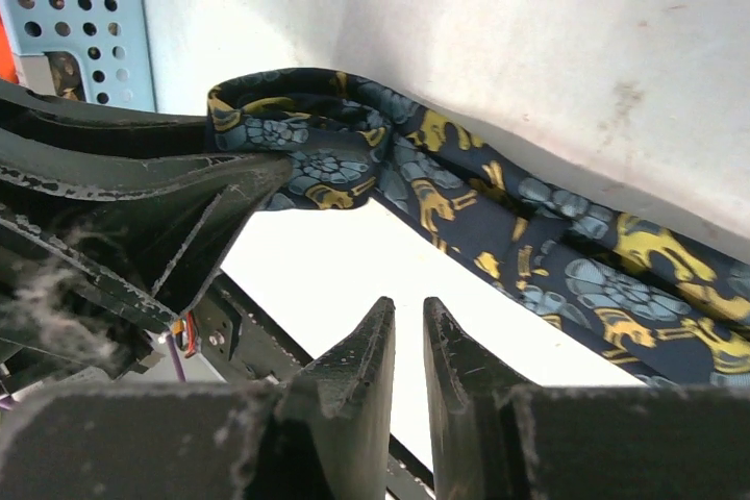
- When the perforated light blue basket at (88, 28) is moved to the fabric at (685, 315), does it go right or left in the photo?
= right
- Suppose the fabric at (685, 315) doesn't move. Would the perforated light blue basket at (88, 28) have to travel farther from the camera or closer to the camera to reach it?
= closer
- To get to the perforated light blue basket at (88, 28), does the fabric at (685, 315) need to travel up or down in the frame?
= up
